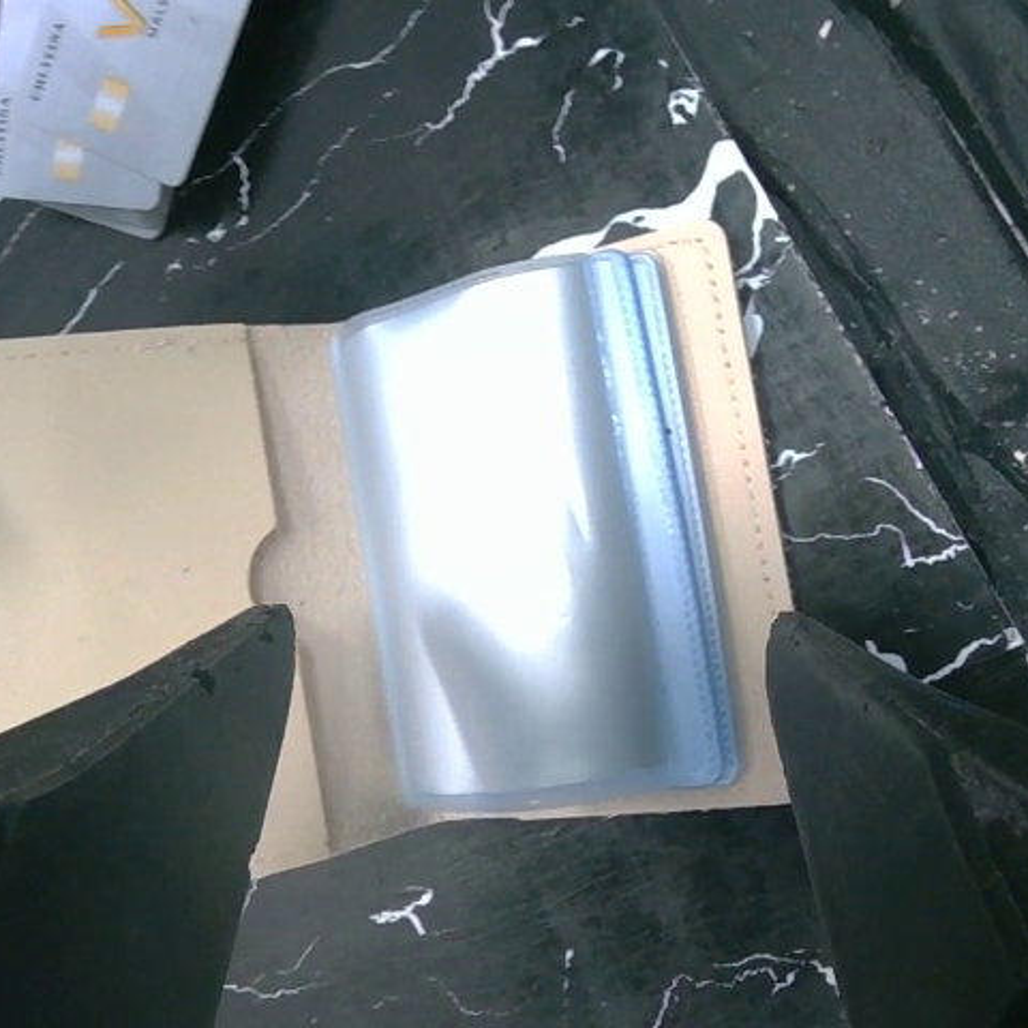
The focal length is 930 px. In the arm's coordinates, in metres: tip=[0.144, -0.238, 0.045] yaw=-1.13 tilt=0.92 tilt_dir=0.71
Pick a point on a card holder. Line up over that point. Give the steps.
Card holder: pixel (521, 480)
Going straight down, the gripper lands at: (555, 622)
Gap right in the picture ≈ -0.006 m
Gap up in the picture ≈ 0.025 m
Picture right, in the arm's axes = (cos(yaw), sin(yaw)) = (cos(-1.13), sin(-1.13)) = (0.427, -0.904)
Picture up, in the arm's axes = (-sin(yaw), cos(yaw)) = (0.904, 0.427)
Move = gap right · picture right + gap up · picture up = -0.006 · (0.427, -0.904) + 0.025 · (0.904, 0.427) = (0.020, 0.016) m
Goal = tip + move = (0.144, -0.238) + (0.020, 0.016) = (0.164, -0.222) m
Length of the move = √(0.020² + 0.016²) = 0.026 m
Lined up already (within 0.02 m)? 0.026 ≥ 0.02, so no
